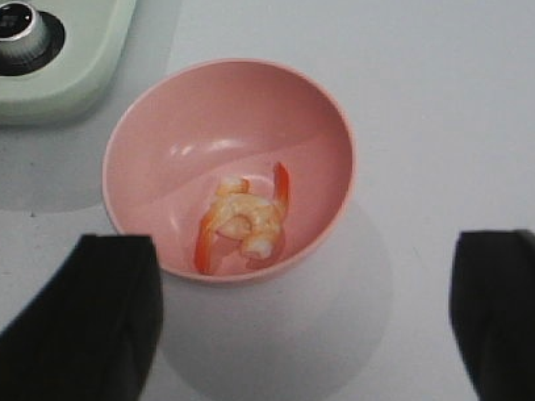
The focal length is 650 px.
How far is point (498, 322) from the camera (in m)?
0.09
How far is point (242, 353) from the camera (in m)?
0.34
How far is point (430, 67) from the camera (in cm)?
44.8
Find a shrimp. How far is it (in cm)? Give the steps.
Position in the image: (241, 216)
Edge pixels: (199, 230), (288, 206)
Span in pixels = sqrt((288 - 199)^2 + (230 - 206)^2) = 92 px
Physical span: about 5.2 cm
Depth = focal length * physical span / span in pixels = 650 * 5.2 / 92 = 36.7 cm
